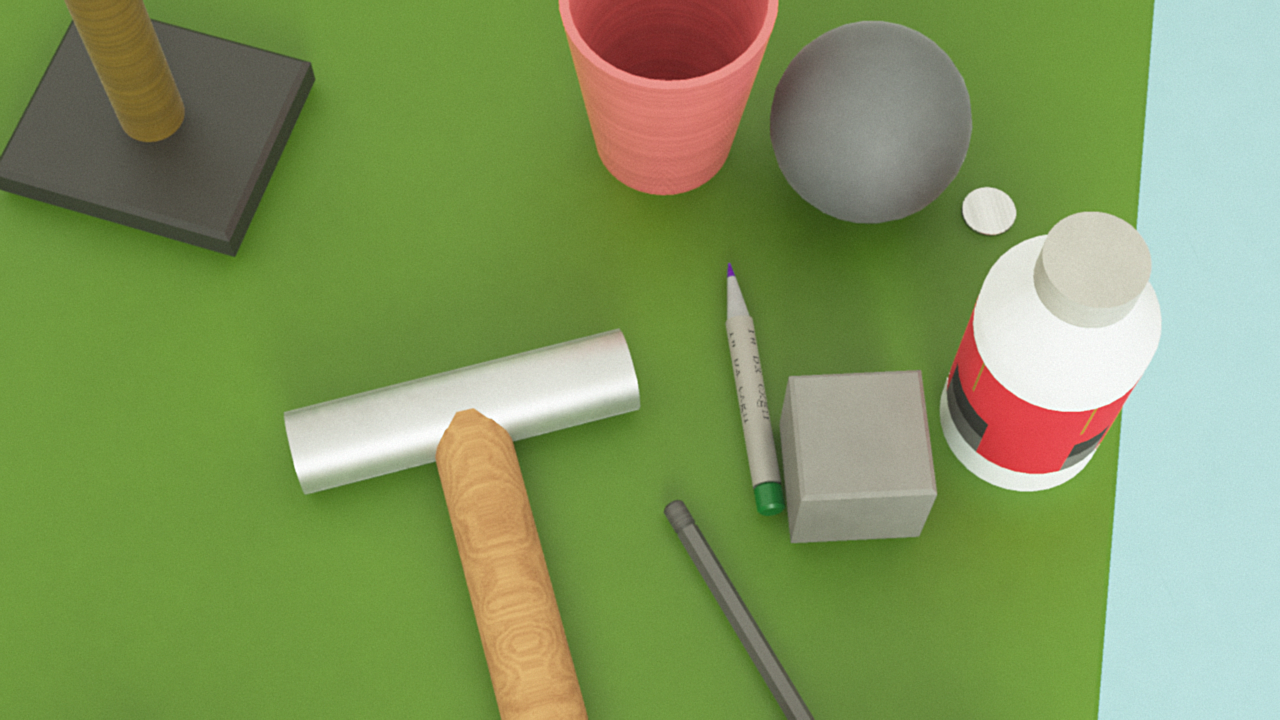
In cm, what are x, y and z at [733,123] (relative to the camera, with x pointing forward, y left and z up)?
(62.3, -3.1, 7.8)

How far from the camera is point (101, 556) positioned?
59.7cm

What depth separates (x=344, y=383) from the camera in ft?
2.04

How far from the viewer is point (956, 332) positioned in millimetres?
632

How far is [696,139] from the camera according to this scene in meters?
0.61

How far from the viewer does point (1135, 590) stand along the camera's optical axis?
131.9 cm

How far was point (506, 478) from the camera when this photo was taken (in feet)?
1.92

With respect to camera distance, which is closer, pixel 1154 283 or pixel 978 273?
pixel 978 273

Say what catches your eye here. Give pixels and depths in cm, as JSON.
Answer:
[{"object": "bottle", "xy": [1051, 352], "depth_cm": 53.3}, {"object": "cube", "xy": [856, 456], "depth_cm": 56.9}]

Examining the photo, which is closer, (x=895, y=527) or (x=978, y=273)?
(x=895, y=527)

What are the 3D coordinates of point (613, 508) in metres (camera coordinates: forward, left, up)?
(0.605, 0.009, -0.048)

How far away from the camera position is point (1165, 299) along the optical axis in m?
1.42

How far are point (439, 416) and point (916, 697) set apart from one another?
0.17 meters

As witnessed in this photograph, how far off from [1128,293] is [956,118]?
0.11m

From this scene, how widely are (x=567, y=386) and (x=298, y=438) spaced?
0.09 m

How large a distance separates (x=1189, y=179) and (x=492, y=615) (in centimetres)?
103.1

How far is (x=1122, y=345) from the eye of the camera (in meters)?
0.53

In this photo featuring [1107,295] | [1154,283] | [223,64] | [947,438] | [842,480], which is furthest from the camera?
[1154,283]
